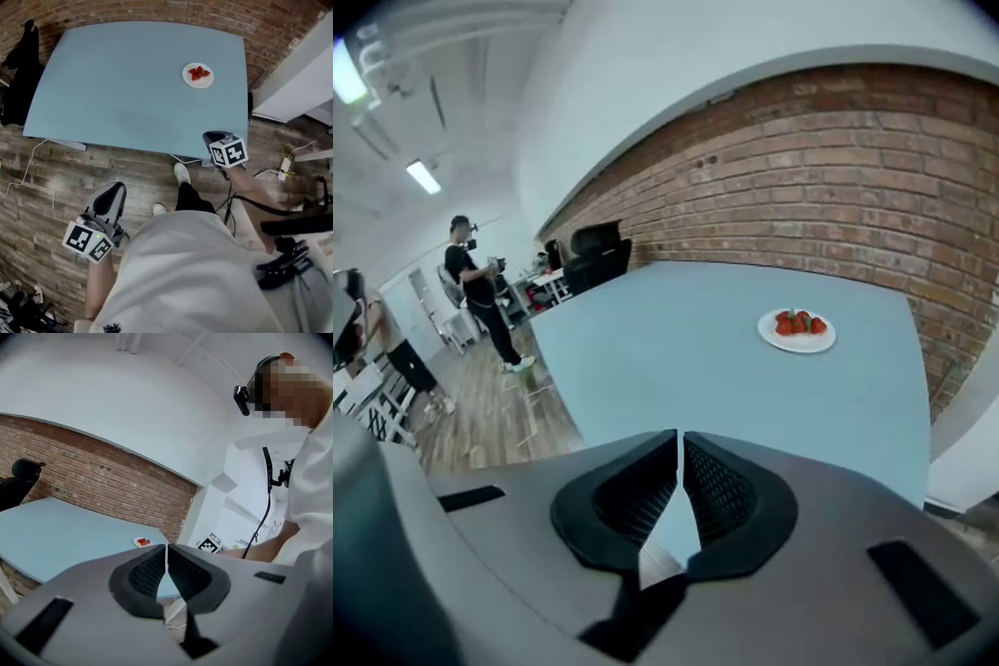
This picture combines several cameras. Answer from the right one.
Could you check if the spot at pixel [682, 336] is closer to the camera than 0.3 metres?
no
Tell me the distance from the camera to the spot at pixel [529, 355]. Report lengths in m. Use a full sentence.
The estimated depth of the spot at pixel [529, 355] from the camera is 2.127 metres.
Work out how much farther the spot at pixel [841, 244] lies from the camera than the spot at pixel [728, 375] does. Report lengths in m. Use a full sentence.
The distance from the camera to the spot at pixel [841, 244] minus the distance to the spot at pixel [728, 375] comes out to 0.152 metres.
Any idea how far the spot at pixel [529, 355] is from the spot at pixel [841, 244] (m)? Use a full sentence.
The straight-line distance between the spot at pixel [529, 355] and the spot at pixel [841, 244] is 2.813 metres.
